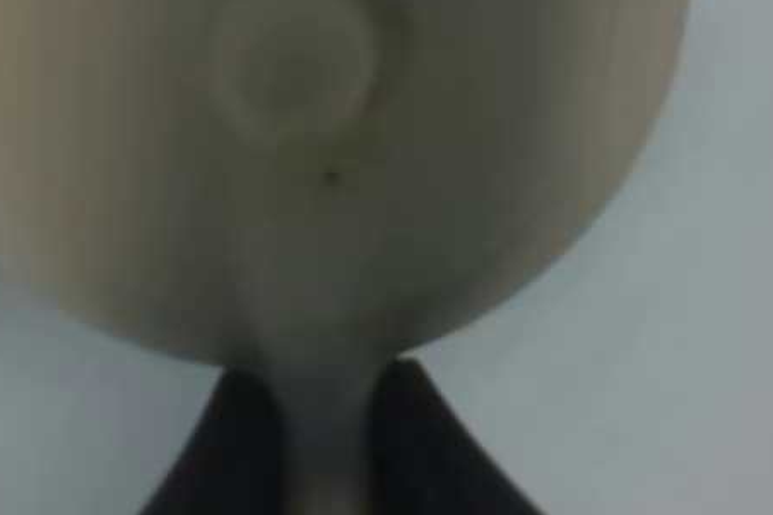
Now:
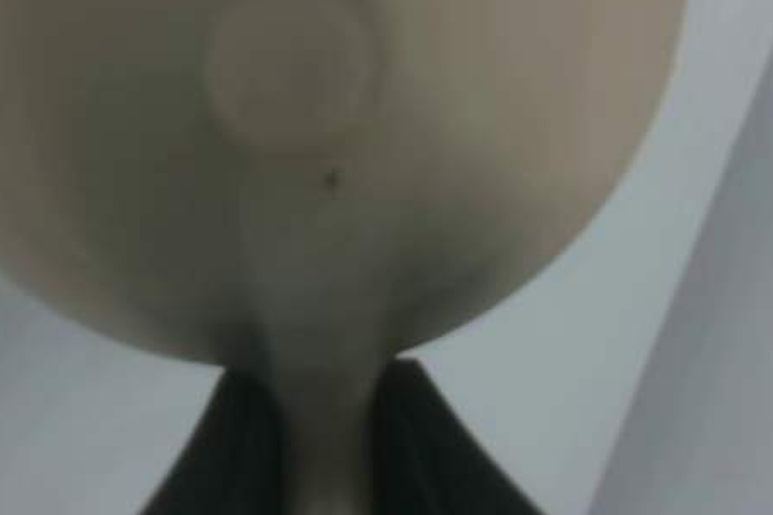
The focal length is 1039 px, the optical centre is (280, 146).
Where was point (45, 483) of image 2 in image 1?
hidden
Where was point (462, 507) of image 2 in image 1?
on the gripper
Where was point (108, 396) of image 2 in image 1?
hidden
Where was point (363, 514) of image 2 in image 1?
on the gripper
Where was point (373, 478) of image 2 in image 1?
on the gripper
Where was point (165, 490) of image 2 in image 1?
on the gripper
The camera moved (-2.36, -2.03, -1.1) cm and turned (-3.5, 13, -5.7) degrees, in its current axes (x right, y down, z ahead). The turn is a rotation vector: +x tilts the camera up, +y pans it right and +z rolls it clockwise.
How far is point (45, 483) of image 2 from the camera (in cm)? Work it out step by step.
Match in image 1: hidden, so can't triangulate
Estimated depth ≈ 25.0 cm
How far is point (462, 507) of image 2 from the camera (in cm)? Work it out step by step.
Match in image 1: it moves with the camera, so can't triangulate
Estimated depth ≈ 8.4 cm
